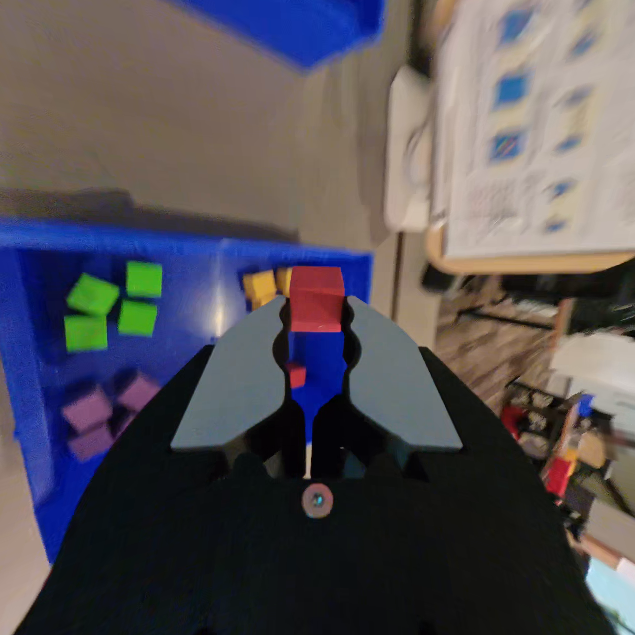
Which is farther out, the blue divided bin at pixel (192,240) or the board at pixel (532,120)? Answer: board
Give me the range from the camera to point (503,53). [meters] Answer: 0.291
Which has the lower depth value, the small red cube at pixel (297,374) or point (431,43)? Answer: small red cube at pixel (297,374)
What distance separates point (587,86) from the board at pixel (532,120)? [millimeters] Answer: 49
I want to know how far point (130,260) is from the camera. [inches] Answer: 9.5
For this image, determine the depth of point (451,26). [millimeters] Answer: 288
